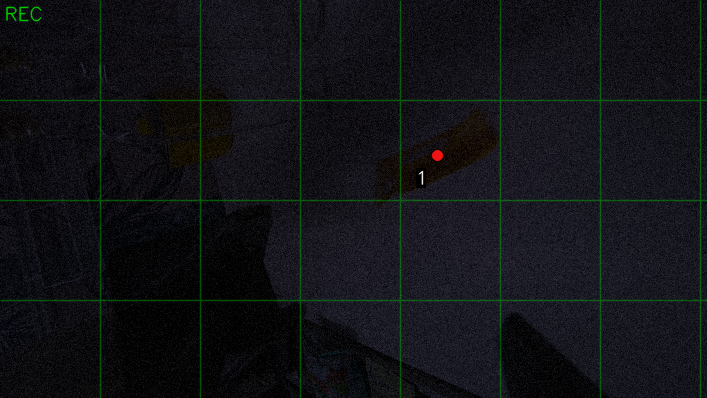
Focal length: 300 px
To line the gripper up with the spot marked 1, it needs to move 2.4 inches to the right.
